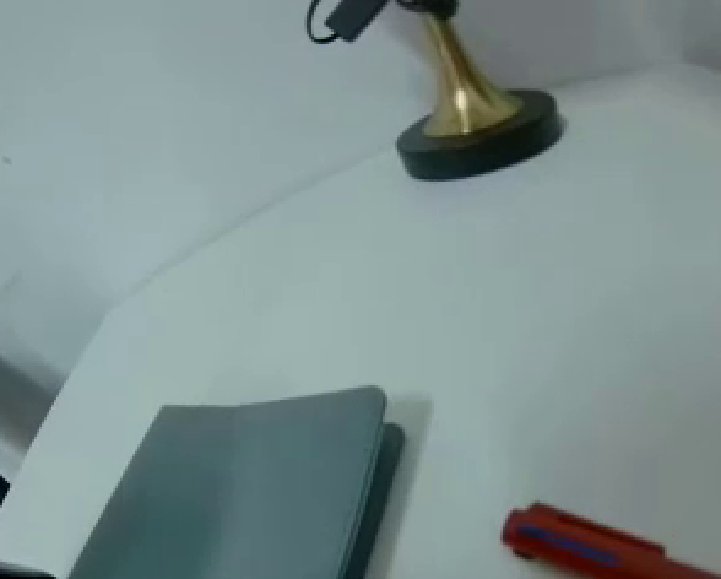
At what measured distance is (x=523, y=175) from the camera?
0.850 ft

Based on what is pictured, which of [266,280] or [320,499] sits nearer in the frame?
[320,499]

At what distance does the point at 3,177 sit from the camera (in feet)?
1.30

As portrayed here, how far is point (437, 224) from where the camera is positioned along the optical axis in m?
0.25

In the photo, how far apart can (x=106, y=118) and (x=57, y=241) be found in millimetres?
212

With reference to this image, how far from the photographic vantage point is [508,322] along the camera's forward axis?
0.16 metres

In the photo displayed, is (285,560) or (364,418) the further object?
(364,418)

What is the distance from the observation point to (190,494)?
125 millimetres

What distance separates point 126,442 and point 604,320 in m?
0.28

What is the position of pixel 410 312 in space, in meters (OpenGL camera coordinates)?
(0.025, -0.011, -0.191)

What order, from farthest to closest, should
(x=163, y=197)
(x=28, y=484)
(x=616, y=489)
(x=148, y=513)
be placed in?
(x=163, y=197)
(x=28, y=484)
(x=148, y=513)
(x=616, y=489)

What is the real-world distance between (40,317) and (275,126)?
537 mm

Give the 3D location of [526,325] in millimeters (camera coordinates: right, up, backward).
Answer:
(69, -12, -155)

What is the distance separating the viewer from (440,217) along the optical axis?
0.26 meters

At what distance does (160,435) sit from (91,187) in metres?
0.41

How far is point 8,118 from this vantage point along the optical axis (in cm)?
35.6

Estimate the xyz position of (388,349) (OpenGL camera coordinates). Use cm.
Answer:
(1.4, -2.7, -17.5)

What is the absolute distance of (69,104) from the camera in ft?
1.20

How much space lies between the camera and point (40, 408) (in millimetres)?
686

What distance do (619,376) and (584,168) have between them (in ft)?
0.55

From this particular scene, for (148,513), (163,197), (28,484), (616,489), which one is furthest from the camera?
(163,197)

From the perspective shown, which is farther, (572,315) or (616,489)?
(572,315)

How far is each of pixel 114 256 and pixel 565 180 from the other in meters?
0.54
